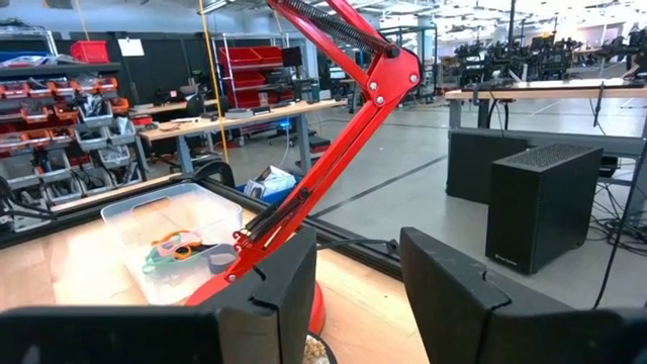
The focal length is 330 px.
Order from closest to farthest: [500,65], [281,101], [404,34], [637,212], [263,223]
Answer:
1. [263,223]
2. [637,212]
3. [500,65]
4. [281,101]
5. [404,34]

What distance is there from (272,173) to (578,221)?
1.997 meters

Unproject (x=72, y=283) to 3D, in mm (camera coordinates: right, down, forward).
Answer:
(-334, 132, 426)

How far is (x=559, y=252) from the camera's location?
1.769 meters

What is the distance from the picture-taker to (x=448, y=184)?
271.0cm

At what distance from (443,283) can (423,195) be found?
2.793 metres

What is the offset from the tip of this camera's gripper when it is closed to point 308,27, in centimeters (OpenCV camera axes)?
(-2.3, -14.0, 14.4)

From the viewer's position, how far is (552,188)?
5.082 feet

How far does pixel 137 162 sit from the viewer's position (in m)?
2.103

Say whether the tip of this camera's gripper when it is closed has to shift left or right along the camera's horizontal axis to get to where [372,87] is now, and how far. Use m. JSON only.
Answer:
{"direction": "right", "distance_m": 0.031}

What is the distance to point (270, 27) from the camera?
4958 millimetres

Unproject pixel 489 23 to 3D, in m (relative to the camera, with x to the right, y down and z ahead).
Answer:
(2.355, -2.280, 4.600)

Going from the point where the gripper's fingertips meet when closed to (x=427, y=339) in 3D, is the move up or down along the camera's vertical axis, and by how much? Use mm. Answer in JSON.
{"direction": "down", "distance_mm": 22}

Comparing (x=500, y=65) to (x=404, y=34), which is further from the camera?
(x=404, y=34)

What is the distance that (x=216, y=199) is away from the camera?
646mm

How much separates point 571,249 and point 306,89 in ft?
8.535

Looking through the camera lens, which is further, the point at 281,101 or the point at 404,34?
the point at 404,34

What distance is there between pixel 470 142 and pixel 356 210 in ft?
3.319

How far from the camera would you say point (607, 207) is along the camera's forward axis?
213.2 centimetres

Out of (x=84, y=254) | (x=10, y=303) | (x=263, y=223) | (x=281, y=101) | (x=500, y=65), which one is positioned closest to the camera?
(x=263, y=223)

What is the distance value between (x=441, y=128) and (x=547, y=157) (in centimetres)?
342.0

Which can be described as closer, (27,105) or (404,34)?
(27,105)

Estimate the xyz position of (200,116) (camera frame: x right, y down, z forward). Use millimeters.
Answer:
(-1031, -556, 2701)

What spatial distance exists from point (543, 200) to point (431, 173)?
171.6 centimetres

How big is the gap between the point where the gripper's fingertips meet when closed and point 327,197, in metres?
2.784

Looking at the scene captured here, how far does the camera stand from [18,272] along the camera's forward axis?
466 millimetres

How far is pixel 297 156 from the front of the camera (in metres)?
3.631
